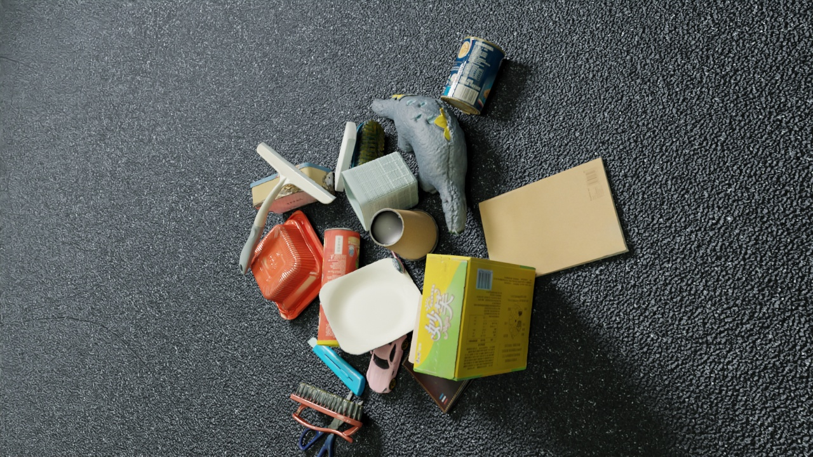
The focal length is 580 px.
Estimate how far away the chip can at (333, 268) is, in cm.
107.9
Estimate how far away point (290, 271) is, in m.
1.130
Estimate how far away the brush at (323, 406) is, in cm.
103.0
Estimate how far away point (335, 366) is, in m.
1.076
